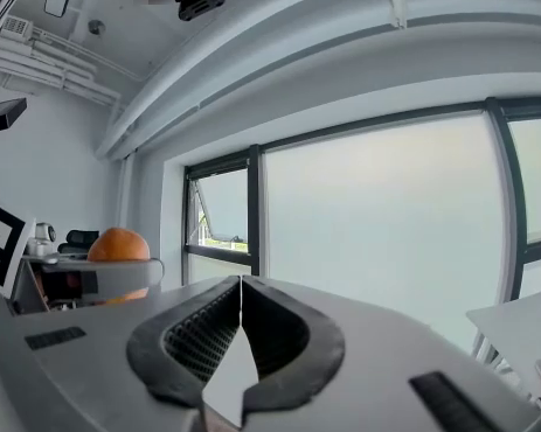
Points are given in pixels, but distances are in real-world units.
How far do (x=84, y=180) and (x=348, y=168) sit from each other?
2.757 meters

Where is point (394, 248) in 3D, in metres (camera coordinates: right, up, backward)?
(0.723, -0.204, -0.965)

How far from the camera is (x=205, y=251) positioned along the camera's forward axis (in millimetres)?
1542

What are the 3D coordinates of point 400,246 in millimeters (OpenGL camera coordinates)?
(753, -198, -949)

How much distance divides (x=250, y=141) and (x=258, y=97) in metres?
0.330

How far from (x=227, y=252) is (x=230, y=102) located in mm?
1154

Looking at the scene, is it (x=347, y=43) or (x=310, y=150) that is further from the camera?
(x=310, y=150)

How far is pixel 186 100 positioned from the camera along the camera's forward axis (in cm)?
87.6

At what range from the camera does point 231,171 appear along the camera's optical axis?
143.6cm

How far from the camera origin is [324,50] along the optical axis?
2.137 feet

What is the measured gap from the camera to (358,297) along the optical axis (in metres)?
1.064

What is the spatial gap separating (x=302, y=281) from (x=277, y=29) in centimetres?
144.9

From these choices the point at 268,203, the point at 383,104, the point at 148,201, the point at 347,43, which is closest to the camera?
the point at 347,43

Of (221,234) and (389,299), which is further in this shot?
(221,234)

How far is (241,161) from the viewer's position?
1363 mm

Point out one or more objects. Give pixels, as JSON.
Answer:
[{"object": "food", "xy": [118, 244]}]

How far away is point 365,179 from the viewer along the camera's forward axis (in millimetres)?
1024

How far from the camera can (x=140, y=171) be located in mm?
1752
